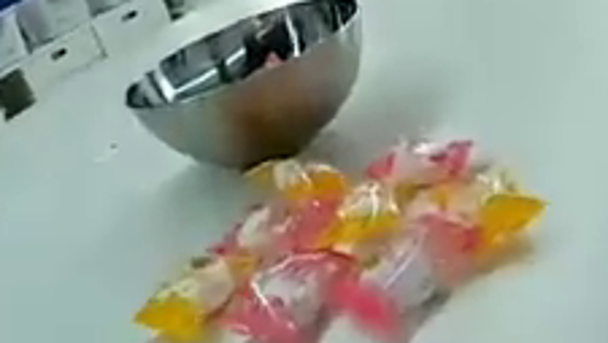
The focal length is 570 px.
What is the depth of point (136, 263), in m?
0.384
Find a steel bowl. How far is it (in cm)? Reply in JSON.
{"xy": [241, 98], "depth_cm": 36.4}
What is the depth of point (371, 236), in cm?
28.2
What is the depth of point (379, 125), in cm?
44.2
